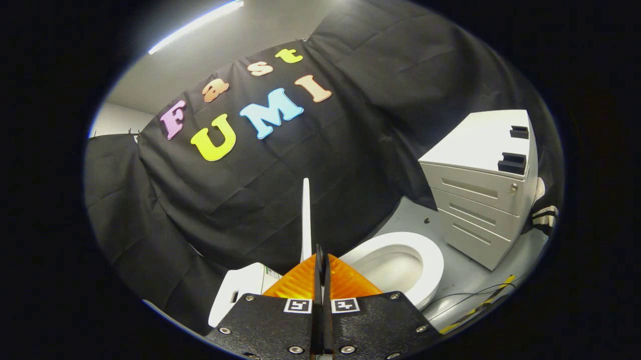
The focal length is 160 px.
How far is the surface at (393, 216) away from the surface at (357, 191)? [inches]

14.1 in

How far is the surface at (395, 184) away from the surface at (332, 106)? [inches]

31.9 in

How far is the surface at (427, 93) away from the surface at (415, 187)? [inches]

31.2 in

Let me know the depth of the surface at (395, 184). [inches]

46.7 in

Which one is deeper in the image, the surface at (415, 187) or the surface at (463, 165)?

the surface at (415, 187)

